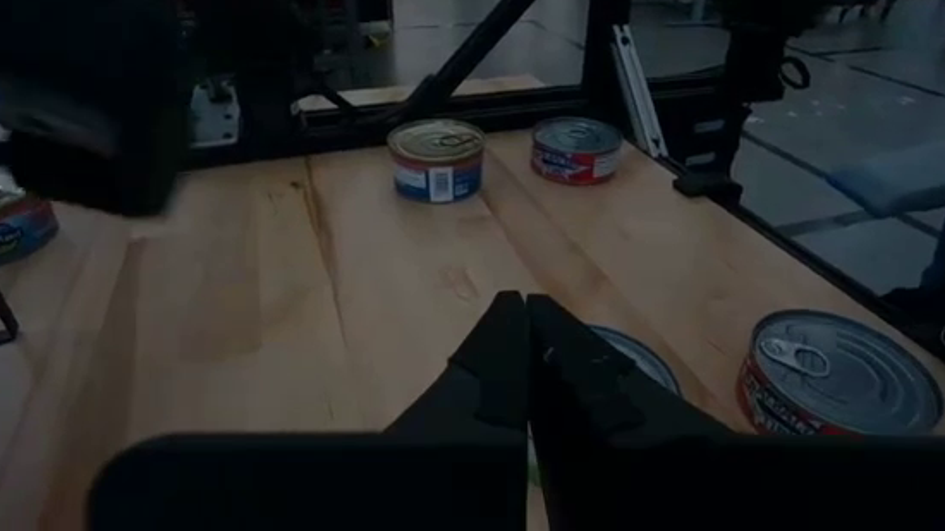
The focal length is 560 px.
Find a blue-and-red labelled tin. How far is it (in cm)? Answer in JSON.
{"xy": [435, 146], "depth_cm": 47.8}
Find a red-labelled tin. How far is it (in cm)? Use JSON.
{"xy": [576, 143], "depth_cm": 51.9}
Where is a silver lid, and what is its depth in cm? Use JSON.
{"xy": [835, 366], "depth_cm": 28.5}
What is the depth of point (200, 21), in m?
0.462
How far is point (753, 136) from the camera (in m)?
2.894
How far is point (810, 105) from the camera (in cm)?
334.8
